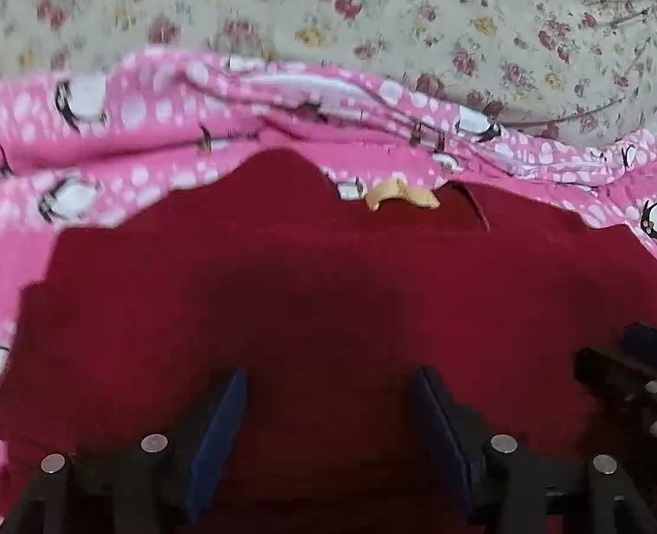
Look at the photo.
estimated depth of pixel (443, 28) - 10.6 inches
further back: pixel (570, 192) or the dark red garment at (331, 285) - pixel (570, 192)
farthest of pixel (52, 236) and pixel (563, 341) - pixel (52, 236)
